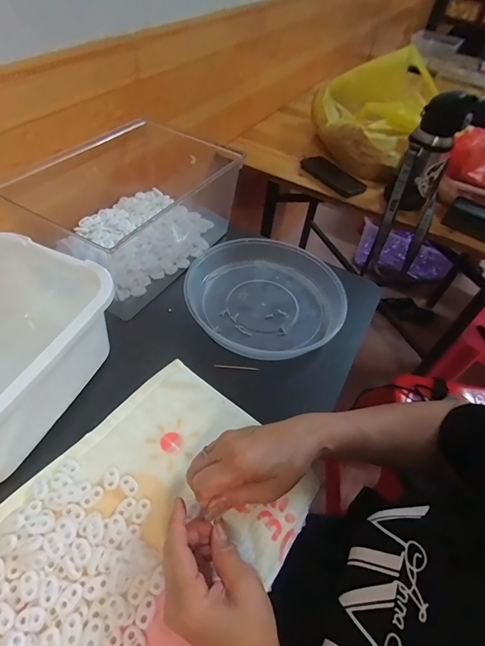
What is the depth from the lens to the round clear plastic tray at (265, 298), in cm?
55.9
